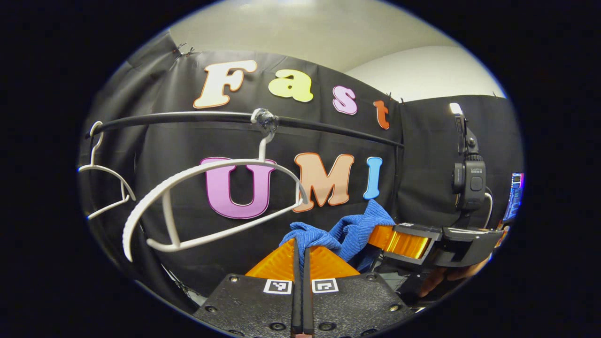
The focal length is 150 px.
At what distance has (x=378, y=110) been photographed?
88.0 cm

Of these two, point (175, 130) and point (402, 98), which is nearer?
point (175, 130)

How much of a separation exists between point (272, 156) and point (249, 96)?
0.318 m

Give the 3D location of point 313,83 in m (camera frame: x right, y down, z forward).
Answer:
(0.068, -0.538, 0.674)

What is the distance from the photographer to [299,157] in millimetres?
634

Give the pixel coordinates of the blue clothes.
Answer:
(350, 230)

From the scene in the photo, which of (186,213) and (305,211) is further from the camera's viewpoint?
(305,211)

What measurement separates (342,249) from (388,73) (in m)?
1.675

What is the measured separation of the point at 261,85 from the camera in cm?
55.7

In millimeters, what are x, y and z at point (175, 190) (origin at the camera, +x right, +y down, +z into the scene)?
(-478, 78, 422)

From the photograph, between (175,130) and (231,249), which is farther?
(231,249)

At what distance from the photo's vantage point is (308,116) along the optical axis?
665mm

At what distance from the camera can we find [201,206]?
0.474m

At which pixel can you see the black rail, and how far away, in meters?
(188, 116), 0.149 meters

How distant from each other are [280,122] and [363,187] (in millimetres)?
721

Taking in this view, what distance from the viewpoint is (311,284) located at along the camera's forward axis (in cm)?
6.1

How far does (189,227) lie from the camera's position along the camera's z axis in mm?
443

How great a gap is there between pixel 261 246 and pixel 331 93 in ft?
3.139

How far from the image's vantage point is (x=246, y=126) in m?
0.545
